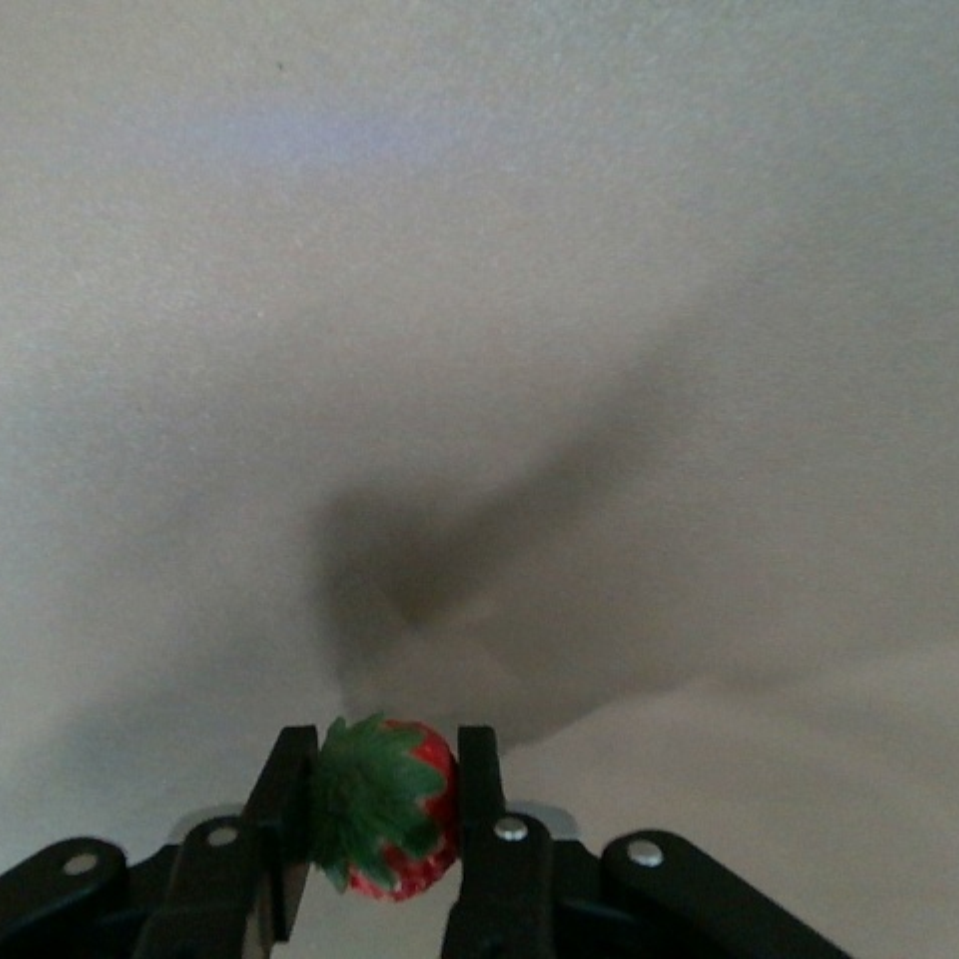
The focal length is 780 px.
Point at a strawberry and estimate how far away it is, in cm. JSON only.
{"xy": [384, 806], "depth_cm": 13.5}
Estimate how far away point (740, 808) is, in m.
0.174
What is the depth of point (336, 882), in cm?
13.9
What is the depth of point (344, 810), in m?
0.137
